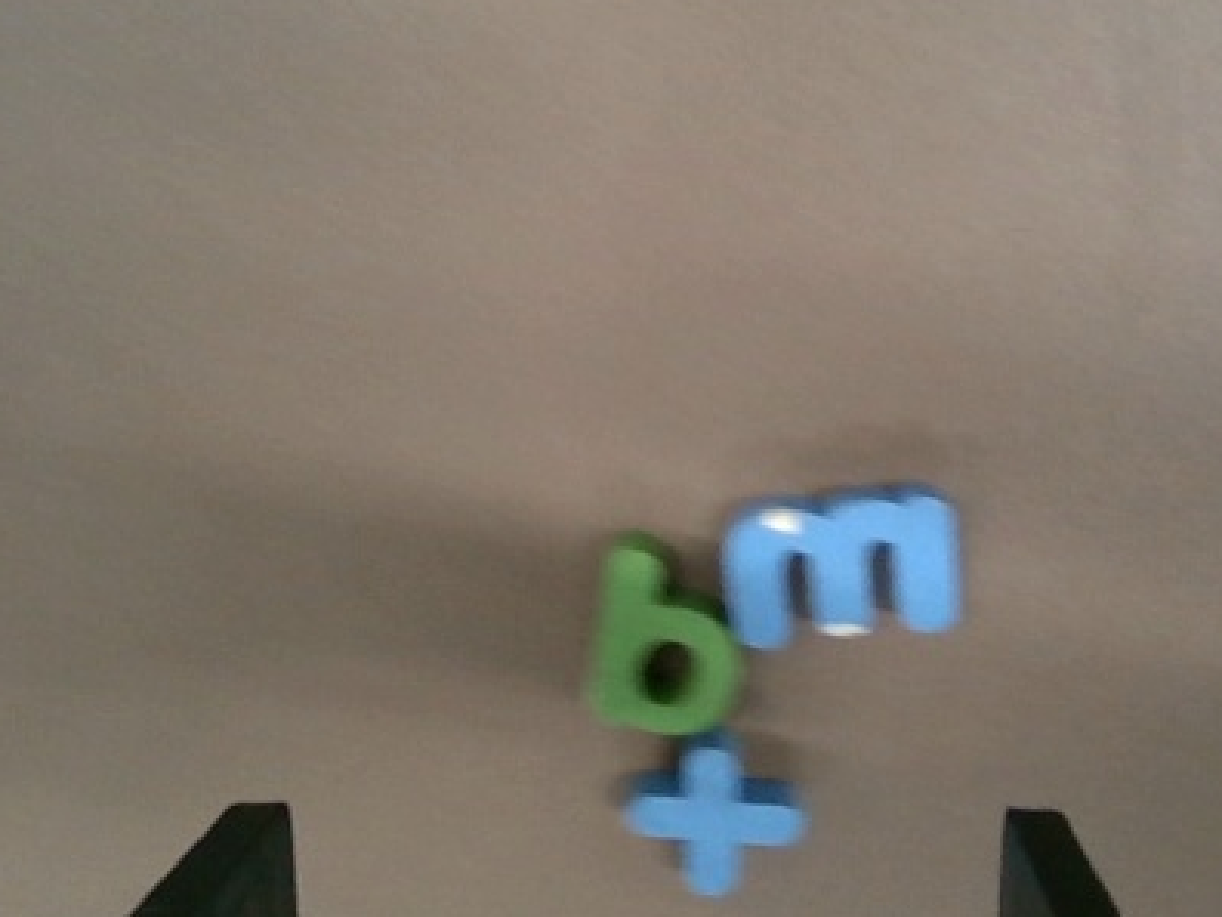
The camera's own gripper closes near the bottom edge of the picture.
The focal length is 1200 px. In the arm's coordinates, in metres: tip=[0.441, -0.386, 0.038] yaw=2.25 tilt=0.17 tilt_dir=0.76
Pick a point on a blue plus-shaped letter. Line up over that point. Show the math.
Blue plus-shaped letter: pixel (708, 810)
Spot straight below the gripper: (658, 736)
Gap right in the picture ~ 0.008 m
Gap up in the picture ~ -0.015 m
Picture right, in the arm's axes = (cos(yaw), sin(yaw)) = (cos(2.25), sin(2.25)) = (-0.628, 0.778)
Picture up, in the arm's axes = (-sin(yaw), cos(yaw)) = (-0.778, -0.628)
Move = gap right * picture right + gap up * picture up = 0.008 * (-0.628, 0.778) + (-0.015) * (-0.778, -0.628) = (0.007, 0.016) m
Target = tip + move = (0.441, -0.386) + (0.007, 0.016) = (0.448, -0.370) m
Distance to move = sqrt(0.007**2 + 0.016**2) = 0.017 m
Lined up before the move (within 0.02 m)? 0.017 < 0.02, so yes
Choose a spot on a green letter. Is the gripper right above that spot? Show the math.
Green letter: pixel (668, 659)
Spot straight below the gripper: (658, 736)
Gap right in the picture ~ 0.002 m
Gap up in the picture ~ 0.010 m
Picture right, in the arm's axes = (cos(yaw), sin(yaw)) = (cos(2.25), sin(2.25)) = (-0.628, 0.778)
Picture up, in the arm's axes = (-sin(yaw), cos(yaw)) = (-0.778, -0.628)
Move = gap right * picture right + gap up * picture up = 0.002 * (-0.628, 0.778) + 0.010 * (-0.778, -0.628) = (-0.009, -0.005) m
Target = tip + move = (0.441, -0.386) + (-0.009, -0.005) = (0.432, -0.391) m
Distance to move = sqrt((-0.009)**2 + (-0.005)**2) = 0.010 m
Lined up (within 0.02 m)? 0.010 < 0.02, so yes
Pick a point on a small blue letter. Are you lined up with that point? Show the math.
Small blue letter: pixel (840, 532)
Spot straight below the gripper: (658, 736)
Gap right in the picture ~ 0.030 m
Gap up in the picture ~ 0.036 m
Picture right, in the arm's axes = (cos(yaw), sin(yaw)) = (cos(2.25), sin(2.25)) = (-0.628, 0.778)
Picture up, in the arm's axes = (-sin(yaw), cos(yaw)) = (-0.778, -0.628)
Move = gap right * picture right + gap up * picture up = 0.030 * (-0.628, 0.778) + 0.036 * (-0.778, -0.628) = (-0.047, 0.001) m
Target = tip + move = (0.441, -0.386) + (-0.047, 0.001) = (0.394, -0.385) m
Distance to move = sqrt((-0.047)**2 + 0.001**2) = 0.047 m
Lined up (within 0.02 m)? 0.047 >= 0.02, so no
